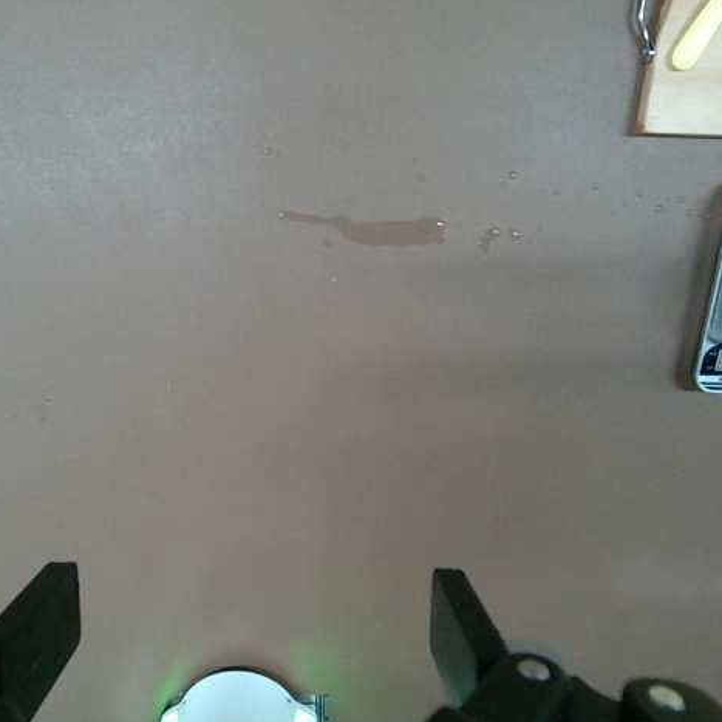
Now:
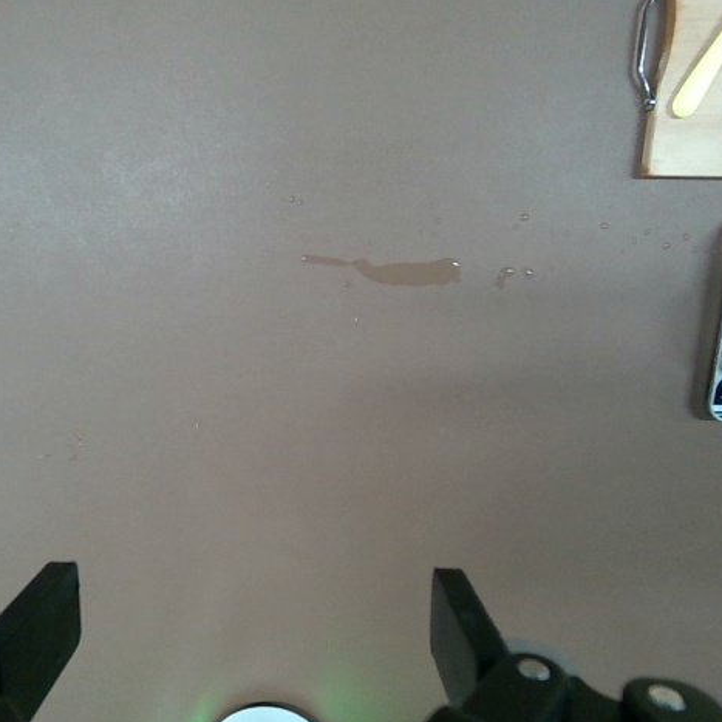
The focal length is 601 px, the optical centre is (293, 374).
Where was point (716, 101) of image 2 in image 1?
[719, 52]
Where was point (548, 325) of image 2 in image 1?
[533, 289]
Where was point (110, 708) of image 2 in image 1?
[82, 671]
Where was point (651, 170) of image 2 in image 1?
[647, 127]
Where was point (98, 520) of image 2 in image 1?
[68, 483]
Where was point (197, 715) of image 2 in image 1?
[170, 678]
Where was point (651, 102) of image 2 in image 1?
[650, 53]
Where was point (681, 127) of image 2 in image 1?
[680, 81]
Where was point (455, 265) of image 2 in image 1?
[438, 224]
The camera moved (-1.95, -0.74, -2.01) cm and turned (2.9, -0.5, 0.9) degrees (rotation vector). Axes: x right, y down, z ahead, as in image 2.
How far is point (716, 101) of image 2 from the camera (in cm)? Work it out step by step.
Match in image 1: (719, 52)
Lens distortion: small
Corrected for the turn = (719, 52) rotated by (-2.9, 0.5, -0.9) degrees = (711, 82)
Disparity in y = 82 - 101 = -19 px
Pixels from centre = 82 - 374 = -292 px
Depth = (focal length * move down - pixels from centre * move ahead) / disparity = (601 * (-0.74) - (-292) * (-2.01)) / (-19) = (-444.74 - 586.92) / (-19) = -1031.66 / (-19) = 54.3 cm
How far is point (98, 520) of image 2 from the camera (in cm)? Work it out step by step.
Match in image 1: (68, 483)
Lens distortion: small
Corrected for the turn = (68, 483) rotated by (-2.9, 0.5, -0.9) degrees = (74, 518)
Disparity in x = 74 - 98 = -24 px
Pixels from centre = 74 - 293 = -219 px
Depth = (focal length * move right - pixels from centre * move ahead) / disparity = (601 * (-1.95) - (-219) * (-2.01)) / (-24) = (-1171.95 - 440.19) / (-24) = -1612.14 / (-24) = 67.2 cm
